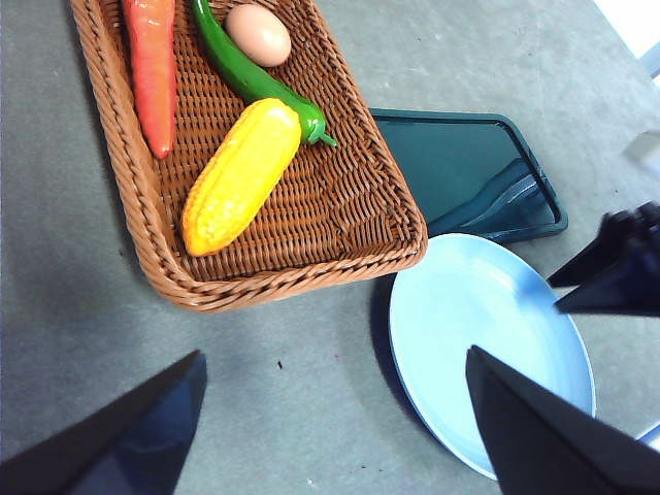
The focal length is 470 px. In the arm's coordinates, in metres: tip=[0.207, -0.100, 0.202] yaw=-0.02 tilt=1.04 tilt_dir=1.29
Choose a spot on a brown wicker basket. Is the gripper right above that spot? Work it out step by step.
Brown wicker basket: at (279, 284)
Spot straight below the gripper: (208, 482)
Offset right in the picture ≈ 0.012 m
Offset up in the picture ≈ 0.092 m
Picture right, in the arm's axes = (cos(yaw), sin(yaw)) = (cos(-0.02), sin(-0.02)) = (1.000, -0.020)
Picture up, in the arm's axes = (-sin(yaw), cos(yaw)) = (0.020, 1.000)
Move = offset right * picture right + offset up * picture up = 0.012 * (1.000, -0.020) + 0.092 * (0.020, 1.000) = (0.014, 0.092) m
New position = tip + move = (0.207, -0.100) + (0.014, 0.092) = (0.221, -0.008) m
Distance to move = sqrt(0.014^2 + 0.092^2) = 0.093 m
Lined up (within 0.02 m)? 0.093 >= 0.02, so no
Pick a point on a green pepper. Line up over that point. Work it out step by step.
Green pepper: at (249, 72)
Spot straight below the gripper: (208, 482)
Offset right in the picture ≈ -0.025 m, ignoring height (the point only appears right of the landing spot because of the viewpoint)
Offset up in the picture ≈ 0.289 m
Picture right, in the arm's axes = (cos(yaw), sin(yaw)) = (cos(-0.02), sin(-0.02)) = (1.000, -0.020)
Picture up, in the arm's axes = (-sin(yaw), cos(yaw)) = (0.020, 1.000)
Move = offset right * picture right + offset up * picture up = -0.025 * (1.000, -0.020) + 0.289 * (0.020, 1.000) = (-0.019, 0.289) m
New position = tip + move = (0.207, -0.100) + (-0.019, 0.289) = (0.188, 0.189) m
Distance to move = sqrt((-0.019)^2 + 0.289^2) = 0.290 m
Lined up to begin with (within 0.02 m)? 0.290 >= 0.02, so no
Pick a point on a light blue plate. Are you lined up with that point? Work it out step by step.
Light blue plate: at (485, 330)
Spot straight below the gripper: (208, 482)
Offset right in the picture ≈ 0.218 m
Offset up in the picture ≈ 0.134 m
Picture right, in the arm's axes = (cos(yaw), sin(yaw)) = (cos(-0.02), sin(-0.02)) = (1.000, -0.020)
Picture up, in the arm's axes = (-sin(yaw), cos(yaw)) = (0.020, 1.000)
Move = offset right * picture right + offset up * picture up = 0.218 * (1.000, -0.020) + 0.134 * (0.020, 1.000) = (0.221, 0.130) m
New position = tip + move = (0.207, -0.100) + (0.221, 0.130) = (0.428, 0.030) m
Distance to move = sqrt(0.221^2 + 0.130^2) = 0.256 m
Lined up (within 0.02 m)? 0.256 >= 0.02, so no
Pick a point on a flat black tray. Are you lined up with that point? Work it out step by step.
Flat black tray: at (454, 166)
Spot straight below the gripper: (208, 482)
Offset right in the picture ≈ 0.206 m
Offset up in the picture ≈ 0.314 m
Picture right, in the arm's axes = (cos(yaw), sin(yaw)) = (cos(-0.02), sin(-0.02)) = (1.000, -0.020)
Picture up, in the arm's axes = (-sin(yaw), cos(yaw)) = (0.020, 1.000)
Move = offset right * picture right + offset up * picture up = 0.206 * (1.000, -0.020) + 0.314 * (0.020, 1.000) = (0.212, 0.310) m
New position = tip + move = (0.207, -0.100) + (0.212, 0.310) = (0.419, 0.210) m
Distance to move = sqrt(0.212^2 + 0.310^2) = 0.376 m
Lined up (within 0.02 m)? 0.376 >= 0.02, so no
